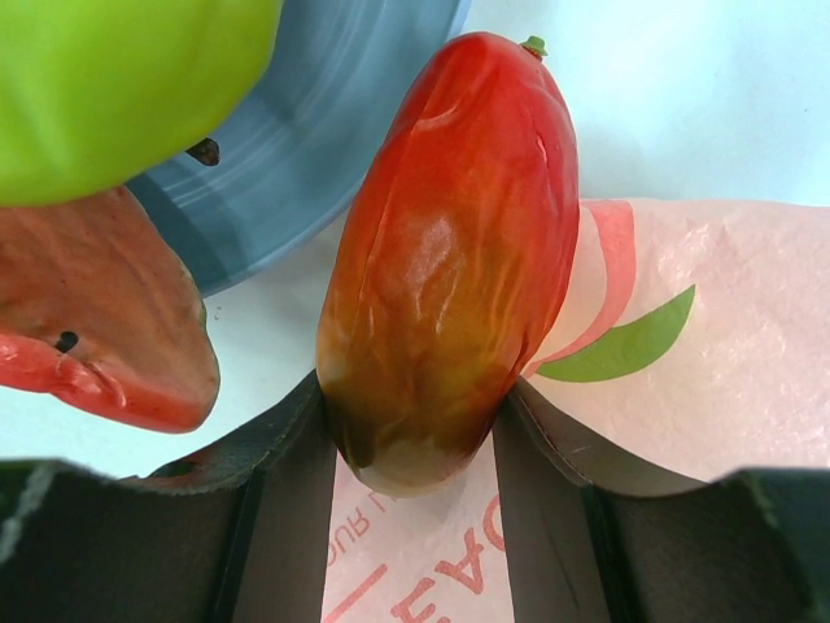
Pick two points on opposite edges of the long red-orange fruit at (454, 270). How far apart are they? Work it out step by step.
True size ≈ 5.5 cm
Edge pixels: (346, 220), (555, 317)
Apparent size = √((555 - 346)² + (317 - 220)²) = 230 px
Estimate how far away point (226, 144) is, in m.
0.140
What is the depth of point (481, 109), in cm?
10.5
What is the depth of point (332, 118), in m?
0.143
